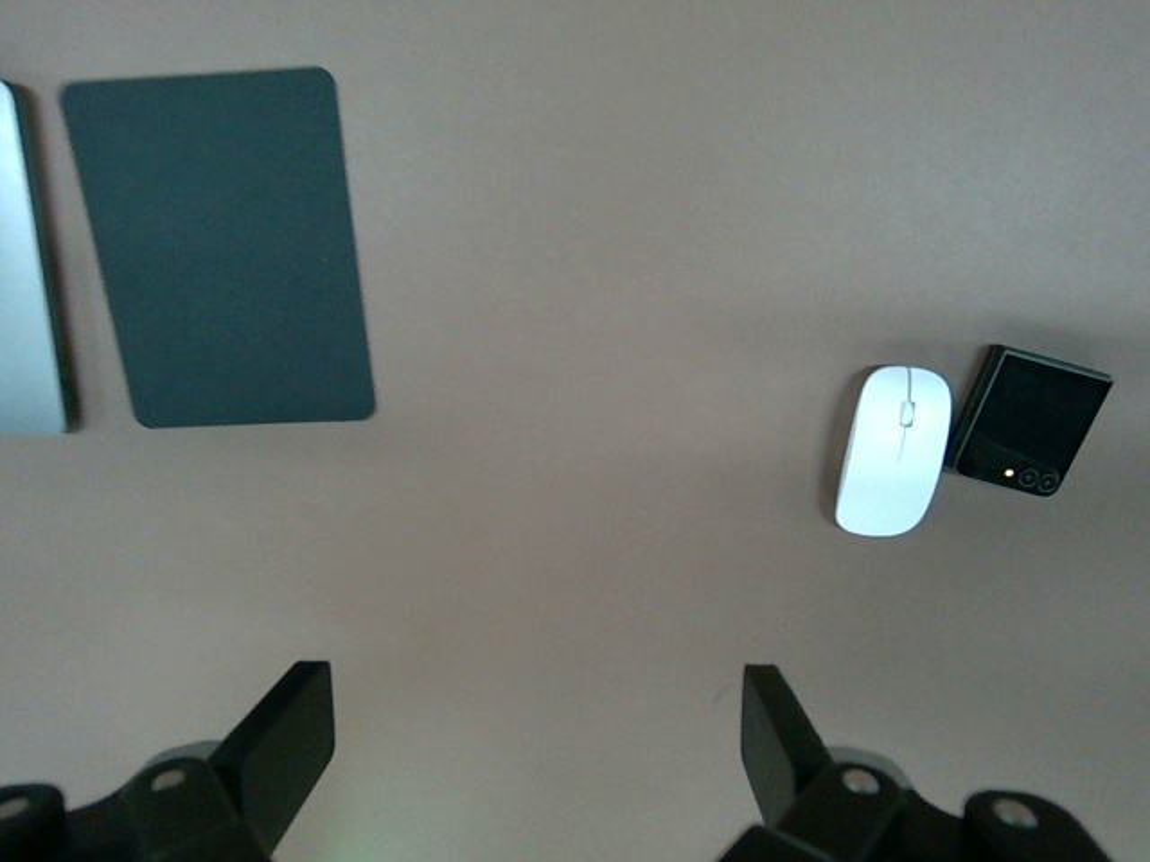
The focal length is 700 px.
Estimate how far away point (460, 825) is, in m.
0.543
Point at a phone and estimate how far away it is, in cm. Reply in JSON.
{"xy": [1028, 417], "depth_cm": 42.7}
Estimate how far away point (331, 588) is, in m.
0.487
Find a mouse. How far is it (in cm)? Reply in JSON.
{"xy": [893, 451], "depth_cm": 42.4}
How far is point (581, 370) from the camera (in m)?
0.439
